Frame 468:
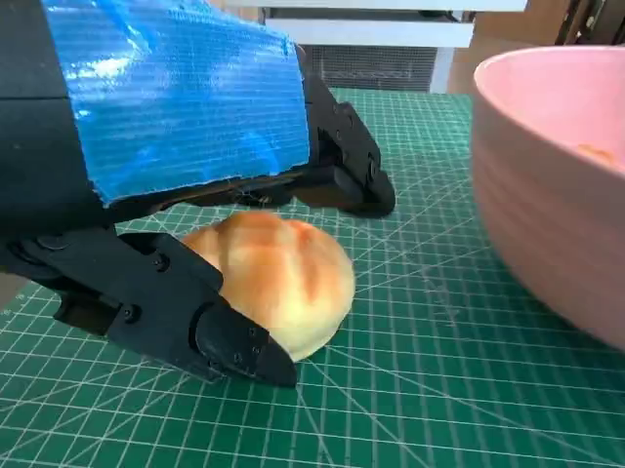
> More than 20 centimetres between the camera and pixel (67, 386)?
No.
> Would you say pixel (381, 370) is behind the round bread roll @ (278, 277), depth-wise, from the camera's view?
Yes.
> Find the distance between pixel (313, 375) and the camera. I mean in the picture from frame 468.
15 centimetres.
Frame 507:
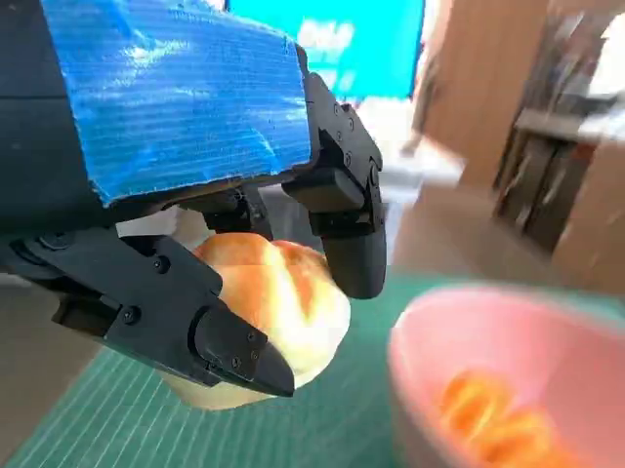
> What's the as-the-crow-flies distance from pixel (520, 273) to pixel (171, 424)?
242 centimetres.
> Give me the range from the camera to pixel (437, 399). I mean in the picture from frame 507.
24 centimetres.
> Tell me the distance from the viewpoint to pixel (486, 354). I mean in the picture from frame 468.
16 centimetres.
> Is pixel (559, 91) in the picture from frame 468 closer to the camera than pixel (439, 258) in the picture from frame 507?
Yes.
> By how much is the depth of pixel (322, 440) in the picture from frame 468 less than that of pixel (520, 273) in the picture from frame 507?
213 centimetres.
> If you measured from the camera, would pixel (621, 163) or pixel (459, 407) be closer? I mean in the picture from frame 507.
Pixel (459, 407).
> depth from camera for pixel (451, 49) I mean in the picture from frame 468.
104 centimetres.
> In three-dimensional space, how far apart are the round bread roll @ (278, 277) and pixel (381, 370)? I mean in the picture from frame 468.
6 centimetres.
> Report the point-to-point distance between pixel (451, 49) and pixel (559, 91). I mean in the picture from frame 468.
96 centimetres.
